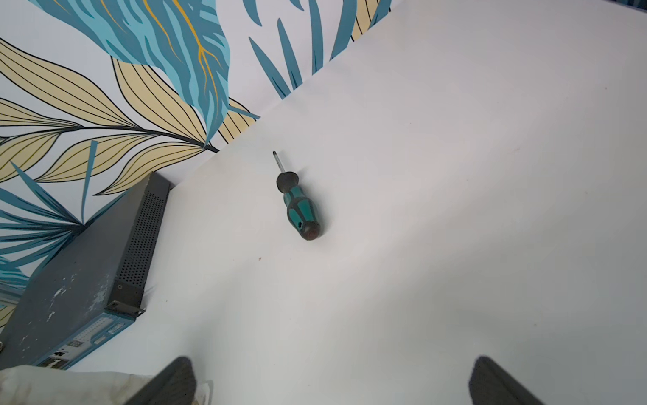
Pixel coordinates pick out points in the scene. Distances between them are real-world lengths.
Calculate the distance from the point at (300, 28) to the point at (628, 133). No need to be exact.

Somewhere around 440 mm.

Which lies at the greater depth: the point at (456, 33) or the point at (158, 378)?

The farther one is the point at (456, 33).

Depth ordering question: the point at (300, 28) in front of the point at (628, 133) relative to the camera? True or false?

False

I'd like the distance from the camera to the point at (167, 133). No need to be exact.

It's 550 mm away.

